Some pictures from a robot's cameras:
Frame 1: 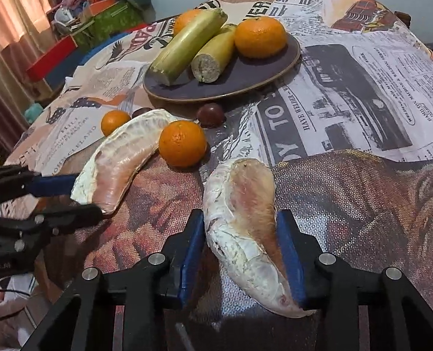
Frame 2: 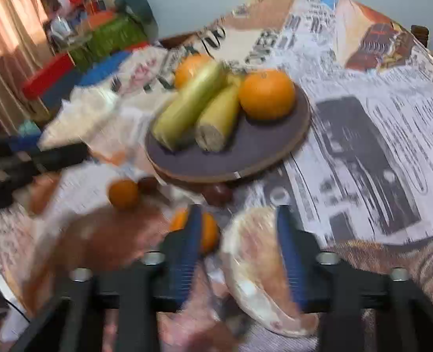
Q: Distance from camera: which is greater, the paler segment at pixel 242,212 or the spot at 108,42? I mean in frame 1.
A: spot at 108,42
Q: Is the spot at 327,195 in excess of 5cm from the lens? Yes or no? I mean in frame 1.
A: Yes
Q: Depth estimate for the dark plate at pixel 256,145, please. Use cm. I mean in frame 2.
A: 24.4
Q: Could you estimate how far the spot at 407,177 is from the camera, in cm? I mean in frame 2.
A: 17.6
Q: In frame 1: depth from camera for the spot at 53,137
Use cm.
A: 25.6
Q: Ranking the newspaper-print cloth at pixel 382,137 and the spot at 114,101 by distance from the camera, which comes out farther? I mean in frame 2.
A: newspaper-print cloth at pixel 382,137
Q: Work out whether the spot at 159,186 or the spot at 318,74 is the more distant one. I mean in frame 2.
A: spot at 318,74
